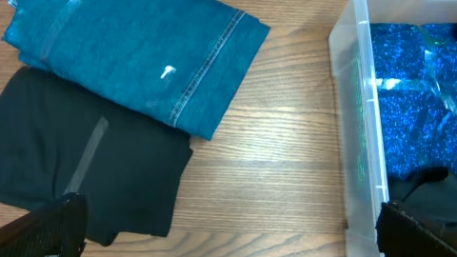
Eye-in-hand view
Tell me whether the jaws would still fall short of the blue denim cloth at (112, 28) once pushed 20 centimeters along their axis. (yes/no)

yes

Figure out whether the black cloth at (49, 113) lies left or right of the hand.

left

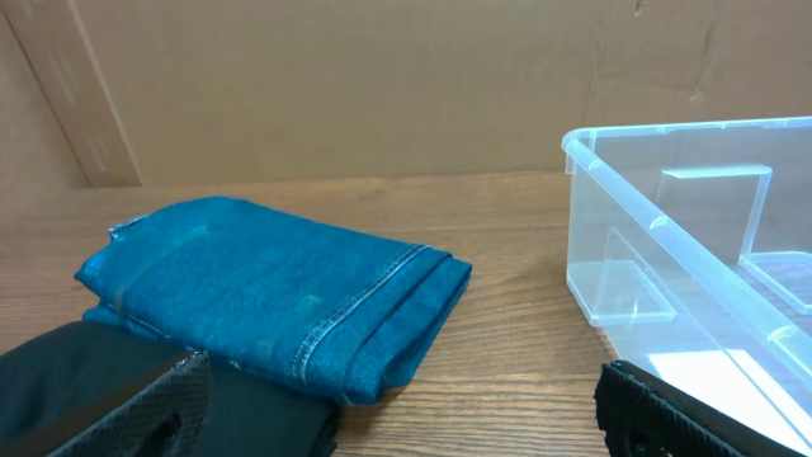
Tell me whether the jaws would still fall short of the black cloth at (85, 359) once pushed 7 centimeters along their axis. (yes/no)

yes

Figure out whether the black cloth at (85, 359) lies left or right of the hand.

left

